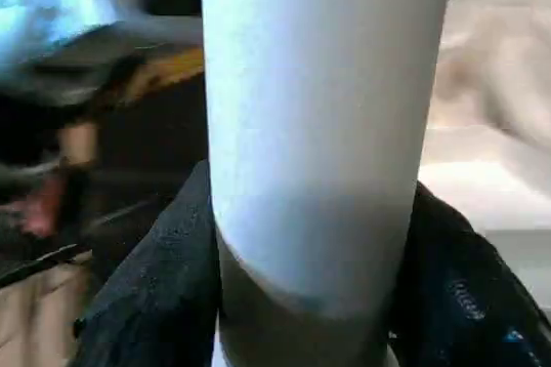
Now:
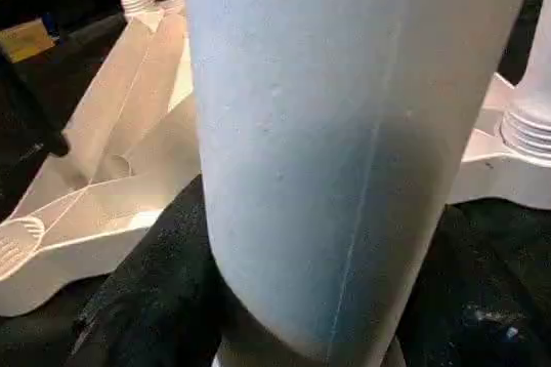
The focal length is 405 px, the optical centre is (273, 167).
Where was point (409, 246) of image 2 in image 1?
on the gripper
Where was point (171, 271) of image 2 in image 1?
on the gripper
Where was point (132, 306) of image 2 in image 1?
on the gripper
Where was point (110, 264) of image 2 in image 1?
hidden
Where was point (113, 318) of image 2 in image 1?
on the gripper
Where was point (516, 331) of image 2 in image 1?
on the gripper
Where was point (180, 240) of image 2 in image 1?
on the gripper
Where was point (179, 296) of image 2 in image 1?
on the gripper
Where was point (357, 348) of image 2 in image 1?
on the gripper
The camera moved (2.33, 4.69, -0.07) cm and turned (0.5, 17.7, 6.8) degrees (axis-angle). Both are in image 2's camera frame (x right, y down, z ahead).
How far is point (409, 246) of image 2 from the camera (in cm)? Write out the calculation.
Same point in image 1: it moves with the camera, so can't triangulate
Depth by eye ≈ 6.2 cm
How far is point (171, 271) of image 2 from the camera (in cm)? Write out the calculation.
Same point in image 1: it moves with the camera, so can't triangulate
Depth by eye ≈ 6.5 cm
